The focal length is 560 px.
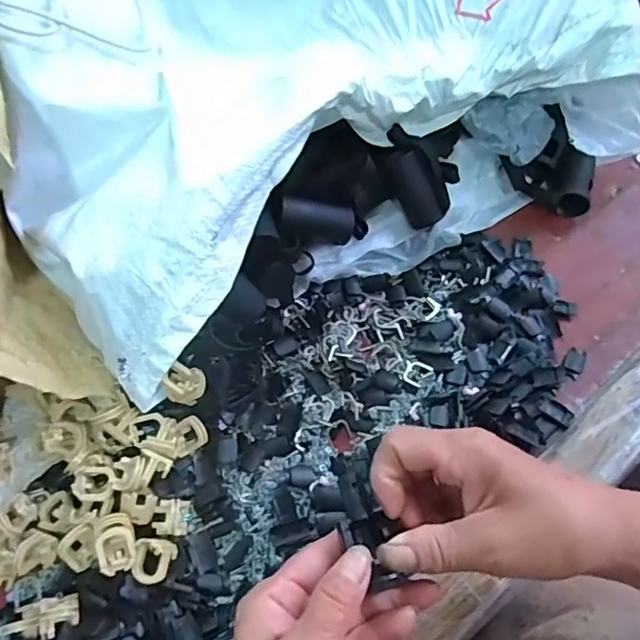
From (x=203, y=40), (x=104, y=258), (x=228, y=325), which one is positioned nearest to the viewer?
(x=104, y=258)

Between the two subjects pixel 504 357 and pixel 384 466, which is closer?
pixel 384 466

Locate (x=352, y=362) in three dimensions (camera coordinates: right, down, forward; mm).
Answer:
(24, 31, 409)

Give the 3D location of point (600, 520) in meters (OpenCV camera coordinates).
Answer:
(0.121, 0.087, 0.242)

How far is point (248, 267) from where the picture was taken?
0.397 m

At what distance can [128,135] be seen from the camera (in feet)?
1.300

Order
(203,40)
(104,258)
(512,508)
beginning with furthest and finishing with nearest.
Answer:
(203,40) > (104,258) > (512,508)

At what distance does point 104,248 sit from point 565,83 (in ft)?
1.197

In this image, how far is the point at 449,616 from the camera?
0.324 meters

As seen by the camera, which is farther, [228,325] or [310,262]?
[310,262]

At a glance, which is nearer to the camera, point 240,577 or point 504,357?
point 240,577

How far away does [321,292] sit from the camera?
0.445 m

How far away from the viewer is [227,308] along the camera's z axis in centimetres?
39.2

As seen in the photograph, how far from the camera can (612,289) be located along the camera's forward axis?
1.457 feet

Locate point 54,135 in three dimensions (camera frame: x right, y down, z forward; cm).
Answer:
(-17.9, -12.5, 37.7)

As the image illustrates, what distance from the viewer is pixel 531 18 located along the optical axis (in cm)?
41.8

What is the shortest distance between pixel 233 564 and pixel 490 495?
18.2 cm

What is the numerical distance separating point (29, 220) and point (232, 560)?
27.1 centimetres

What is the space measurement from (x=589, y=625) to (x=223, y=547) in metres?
0.230

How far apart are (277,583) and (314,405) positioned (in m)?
0.156

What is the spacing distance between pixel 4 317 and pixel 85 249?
0.261 feet

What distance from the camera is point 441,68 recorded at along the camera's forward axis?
410 millimetres

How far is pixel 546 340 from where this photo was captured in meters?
0.419
